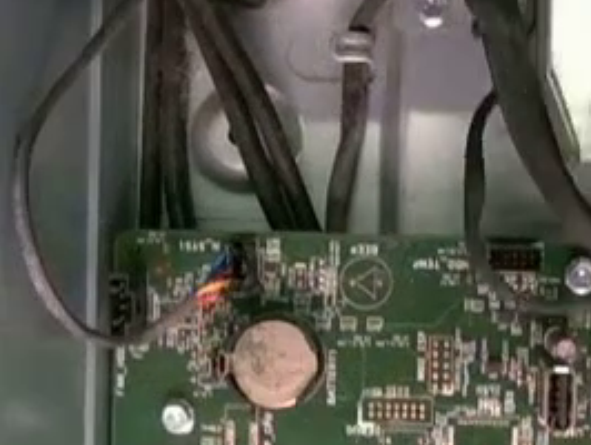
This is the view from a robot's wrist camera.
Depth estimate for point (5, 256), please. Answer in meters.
0.180 meters

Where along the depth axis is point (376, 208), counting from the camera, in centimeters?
22.5 centimeters

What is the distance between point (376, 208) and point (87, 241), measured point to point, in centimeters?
6.9 centimeters

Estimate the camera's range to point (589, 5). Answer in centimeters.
12.3 centimeters

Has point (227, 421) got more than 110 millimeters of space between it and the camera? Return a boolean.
true

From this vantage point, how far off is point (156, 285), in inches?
8.6 inches

